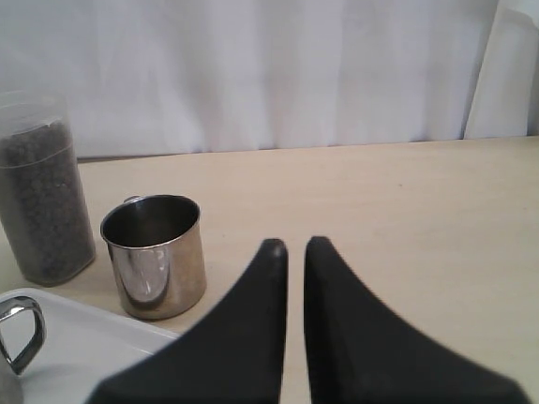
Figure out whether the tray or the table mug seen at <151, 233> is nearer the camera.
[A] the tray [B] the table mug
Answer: A
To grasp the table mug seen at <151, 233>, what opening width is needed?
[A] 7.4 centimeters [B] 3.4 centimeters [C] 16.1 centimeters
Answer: A
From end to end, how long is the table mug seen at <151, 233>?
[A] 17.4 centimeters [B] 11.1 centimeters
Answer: B
